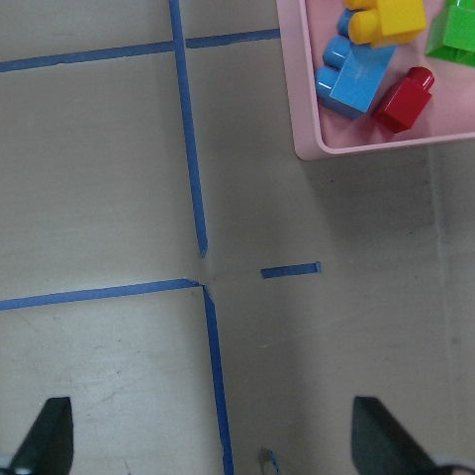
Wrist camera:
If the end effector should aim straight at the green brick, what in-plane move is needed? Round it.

To point right at the green brick, I need to shift 25 centimetres right and 22 centimetres up.

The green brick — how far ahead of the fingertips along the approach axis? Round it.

The approach depth from the fingertips to the green brick is about 29 centimetres.

